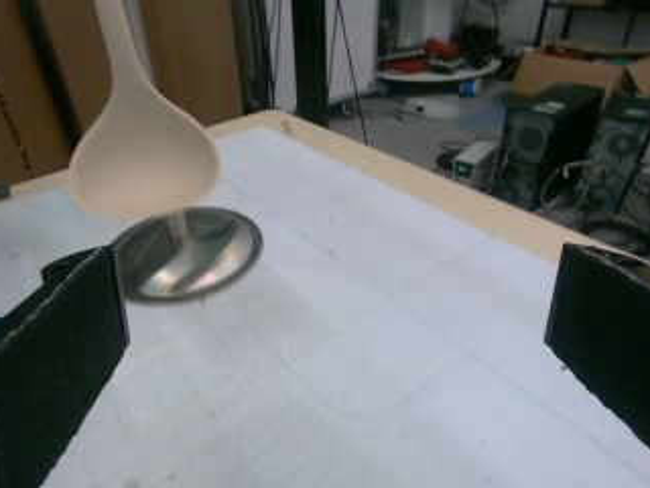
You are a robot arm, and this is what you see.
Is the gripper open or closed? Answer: It is open
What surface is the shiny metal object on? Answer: It is on a white tabletop with a light wood-coloured edge.
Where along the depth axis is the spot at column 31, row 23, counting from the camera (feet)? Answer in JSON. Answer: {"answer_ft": 4.7}
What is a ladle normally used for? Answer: It is used for scooping and serving liquids such as soup.
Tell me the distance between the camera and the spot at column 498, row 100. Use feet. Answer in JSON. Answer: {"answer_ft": 9.3}
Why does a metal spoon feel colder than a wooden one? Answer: Metal conducts heat away from your hand faster than wood does.
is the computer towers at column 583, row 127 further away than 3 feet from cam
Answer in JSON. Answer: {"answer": true}
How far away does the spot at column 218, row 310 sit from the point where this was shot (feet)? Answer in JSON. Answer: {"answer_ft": 1.1}
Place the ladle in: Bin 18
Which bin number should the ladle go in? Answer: Bin 18
